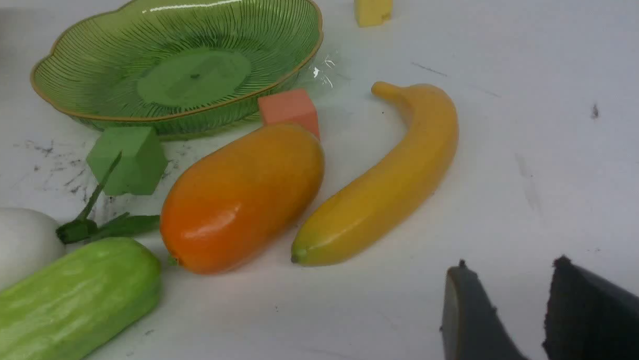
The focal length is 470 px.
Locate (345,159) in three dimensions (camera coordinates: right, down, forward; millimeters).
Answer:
(19, -15, 340)

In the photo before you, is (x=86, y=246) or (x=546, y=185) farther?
(x=546, y=185)

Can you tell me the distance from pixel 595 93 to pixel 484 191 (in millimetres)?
148

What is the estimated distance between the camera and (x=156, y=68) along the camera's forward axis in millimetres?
461

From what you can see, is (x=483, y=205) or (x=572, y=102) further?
(x=572, y=102)

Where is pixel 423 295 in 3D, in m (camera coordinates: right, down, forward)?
(0.055, 0.061, 0.249)

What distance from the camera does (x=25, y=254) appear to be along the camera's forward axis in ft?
0.84

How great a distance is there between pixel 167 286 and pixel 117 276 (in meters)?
0.04

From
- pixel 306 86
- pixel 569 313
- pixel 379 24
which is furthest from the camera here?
pixel 379 24

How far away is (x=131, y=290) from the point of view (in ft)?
0.77

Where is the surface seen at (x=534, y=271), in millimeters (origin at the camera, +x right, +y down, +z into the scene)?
(116, 49, 253)

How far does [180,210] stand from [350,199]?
0.09m

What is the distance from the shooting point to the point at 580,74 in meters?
0.39

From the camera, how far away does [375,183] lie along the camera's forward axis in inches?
10.90

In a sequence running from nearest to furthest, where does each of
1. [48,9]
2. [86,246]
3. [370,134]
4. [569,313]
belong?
[569,313] < [86,246] < [370,134] < [48,9]

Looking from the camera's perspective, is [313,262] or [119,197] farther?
[119,197]

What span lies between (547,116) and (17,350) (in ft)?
1.17

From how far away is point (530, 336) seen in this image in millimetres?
226

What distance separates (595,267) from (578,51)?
24.3cm

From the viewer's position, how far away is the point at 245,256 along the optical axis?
0.26m

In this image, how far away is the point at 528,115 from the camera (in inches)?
14.03

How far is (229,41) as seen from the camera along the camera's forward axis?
0.48 meters

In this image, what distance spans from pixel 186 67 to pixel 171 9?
0.07m
